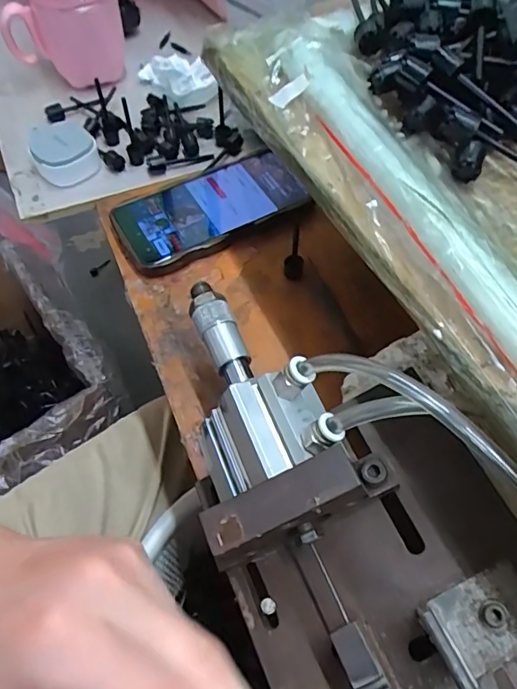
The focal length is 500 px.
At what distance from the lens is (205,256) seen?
0.41 metres

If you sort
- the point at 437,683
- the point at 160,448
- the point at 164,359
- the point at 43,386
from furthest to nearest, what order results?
the point at 43,386, the point at 160,448, the point at 164,359, the point at 437,683

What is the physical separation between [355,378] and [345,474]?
0.05 m

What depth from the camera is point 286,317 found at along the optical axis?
0.40 m

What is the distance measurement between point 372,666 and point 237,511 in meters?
0.09

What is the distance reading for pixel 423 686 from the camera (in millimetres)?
233

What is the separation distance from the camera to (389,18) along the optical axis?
0.30 metres

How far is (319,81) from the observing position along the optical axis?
28.5 centimetres

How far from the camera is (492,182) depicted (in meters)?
0.26

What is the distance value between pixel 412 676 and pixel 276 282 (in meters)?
0.27

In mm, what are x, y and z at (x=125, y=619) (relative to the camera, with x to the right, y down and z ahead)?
(-43, 88, 160)

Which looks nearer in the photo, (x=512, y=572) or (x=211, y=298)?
(x=512, y=572)

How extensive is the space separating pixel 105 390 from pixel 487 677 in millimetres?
515

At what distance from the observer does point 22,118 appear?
0.50 meters

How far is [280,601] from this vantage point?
264mm

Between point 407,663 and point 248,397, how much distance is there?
0.15m

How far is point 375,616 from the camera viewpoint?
0.25 meters

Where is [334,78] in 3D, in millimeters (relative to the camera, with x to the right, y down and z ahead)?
(43, -149, 281)

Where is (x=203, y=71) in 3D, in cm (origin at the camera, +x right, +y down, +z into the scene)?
(-5.6, -27.7, 50.6)

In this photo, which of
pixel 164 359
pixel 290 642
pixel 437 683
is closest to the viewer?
pixel 437 683

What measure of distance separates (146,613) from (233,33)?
34.0 centimetres

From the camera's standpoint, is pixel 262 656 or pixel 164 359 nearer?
pixel 262 656
